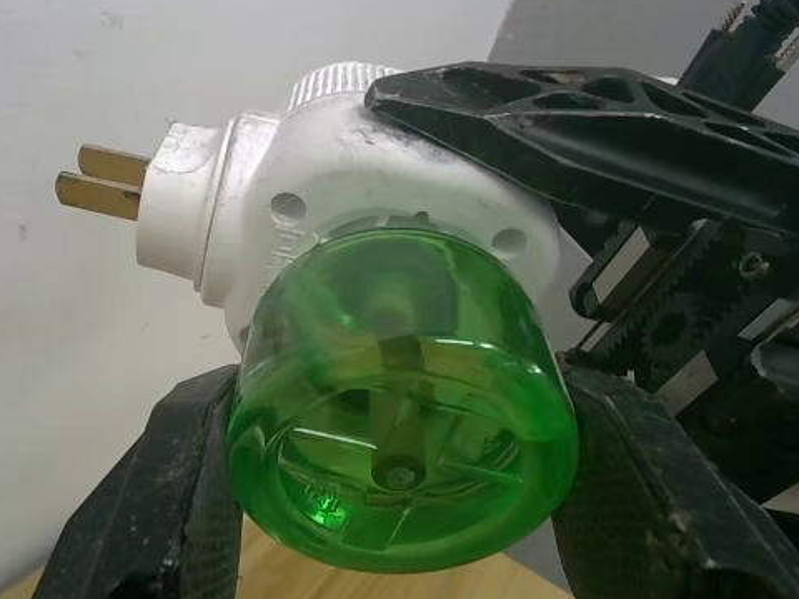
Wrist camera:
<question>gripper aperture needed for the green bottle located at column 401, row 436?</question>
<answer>0.04 meters.</answer>
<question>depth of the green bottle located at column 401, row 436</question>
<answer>0.08 meters.</answer>
